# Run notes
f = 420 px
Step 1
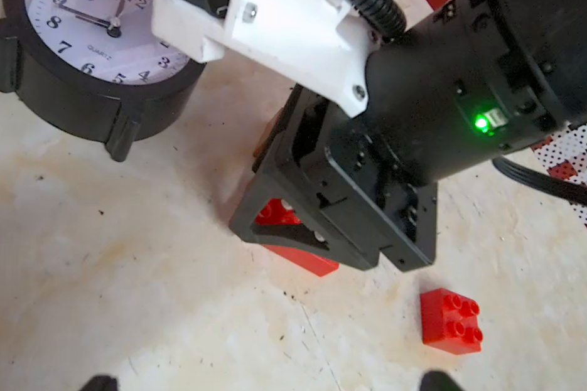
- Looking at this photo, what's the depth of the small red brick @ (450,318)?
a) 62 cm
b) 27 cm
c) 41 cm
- b)
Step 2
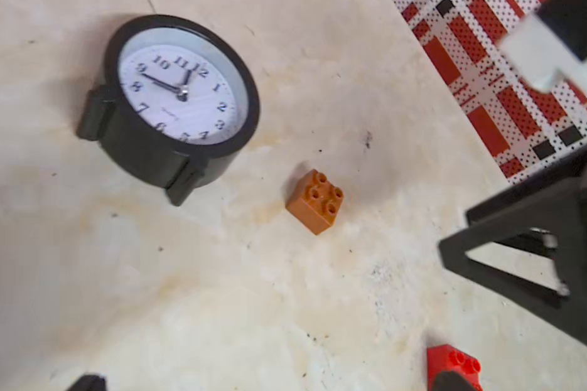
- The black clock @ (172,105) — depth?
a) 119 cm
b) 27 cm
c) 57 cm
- b)
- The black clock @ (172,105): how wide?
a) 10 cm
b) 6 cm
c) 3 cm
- a)
